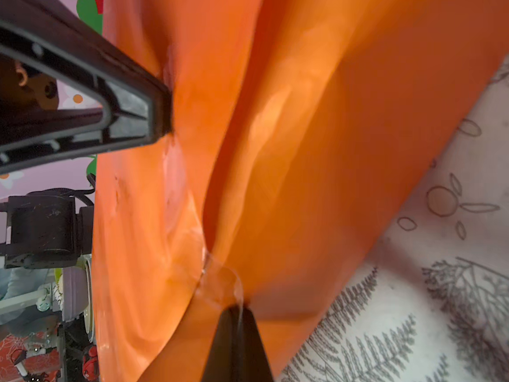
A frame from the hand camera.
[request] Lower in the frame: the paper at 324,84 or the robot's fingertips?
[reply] the robot's fingertips
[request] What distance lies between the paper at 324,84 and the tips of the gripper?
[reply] 7.7 cm
